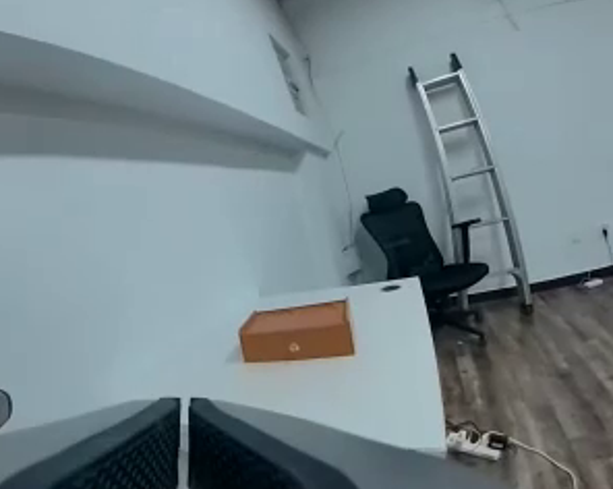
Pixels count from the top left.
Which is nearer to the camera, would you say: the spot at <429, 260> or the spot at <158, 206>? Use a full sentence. Depth-wise, of the spot at <429, 260> and the spot at <158, 206>, the nearer is the spot at <158, 206>.
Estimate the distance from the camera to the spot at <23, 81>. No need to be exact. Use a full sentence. The depth of the spot at <23, 81> is 41 centimetres.
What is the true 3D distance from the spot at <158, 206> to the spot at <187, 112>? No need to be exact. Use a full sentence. Going straight from the spot at <158, 206> to the spot at <187, 112> covers 36 centimetres.
